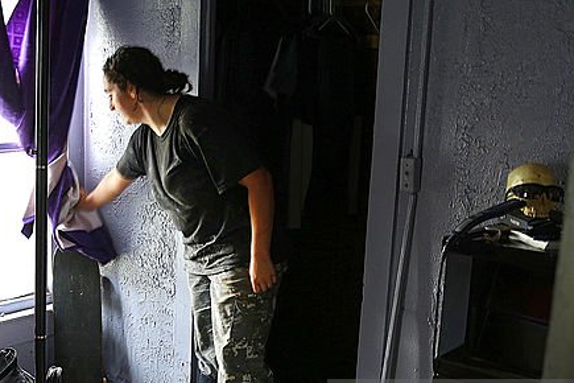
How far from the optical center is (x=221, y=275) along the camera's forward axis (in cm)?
347

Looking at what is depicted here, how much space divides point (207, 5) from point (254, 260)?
1072 millimetres

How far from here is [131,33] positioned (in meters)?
3.99

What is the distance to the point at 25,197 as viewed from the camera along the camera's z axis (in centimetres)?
407

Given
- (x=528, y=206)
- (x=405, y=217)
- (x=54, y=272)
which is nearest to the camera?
(x=528, y=206)

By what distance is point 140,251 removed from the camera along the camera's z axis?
409 centimetres

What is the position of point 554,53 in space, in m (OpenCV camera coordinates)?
(0.79, -0.40, 2.93)

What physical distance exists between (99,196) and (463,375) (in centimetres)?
177

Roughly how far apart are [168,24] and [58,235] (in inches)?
39.4

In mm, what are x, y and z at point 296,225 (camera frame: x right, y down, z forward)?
(37, 150, 4153)

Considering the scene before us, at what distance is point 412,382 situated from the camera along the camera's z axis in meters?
3.33

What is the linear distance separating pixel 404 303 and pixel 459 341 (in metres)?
0.55

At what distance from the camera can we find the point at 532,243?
257 centimetres

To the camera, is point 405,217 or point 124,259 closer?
point 405,217

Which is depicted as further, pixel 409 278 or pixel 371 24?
pixel 371 24

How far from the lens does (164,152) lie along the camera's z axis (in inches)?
135

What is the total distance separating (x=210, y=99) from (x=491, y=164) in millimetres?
1186

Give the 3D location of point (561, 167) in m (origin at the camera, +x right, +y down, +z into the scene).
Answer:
(0.82, -0.07, 2.95)

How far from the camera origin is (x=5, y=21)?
3.83m

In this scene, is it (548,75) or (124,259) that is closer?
(548,75)

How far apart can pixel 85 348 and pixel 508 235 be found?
2.15 metres

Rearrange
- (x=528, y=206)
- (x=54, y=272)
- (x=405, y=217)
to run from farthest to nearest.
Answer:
(x=54, y=272) > (x=405, y=217) > (x=528, y=206)

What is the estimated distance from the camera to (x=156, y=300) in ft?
13.4
